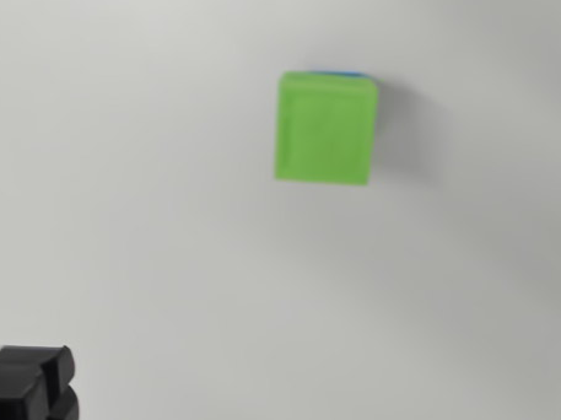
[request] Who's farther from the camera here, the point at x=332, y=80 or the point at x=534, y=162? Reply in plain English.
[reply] The point at x=534, y=162 is more distant.
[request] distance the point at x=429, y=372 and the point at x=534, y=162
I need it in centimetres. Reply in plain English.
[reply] 18.6cm
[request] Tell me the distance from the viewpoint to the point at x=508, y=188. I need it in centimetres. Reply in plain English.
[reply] Roughly 44.3cm.
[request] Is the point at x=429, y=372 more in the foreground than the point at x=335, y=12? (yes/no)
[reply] No
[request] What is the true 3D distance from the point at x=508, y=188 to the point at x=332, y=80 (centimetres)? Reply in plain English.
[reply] They're about 17.1cm apart.
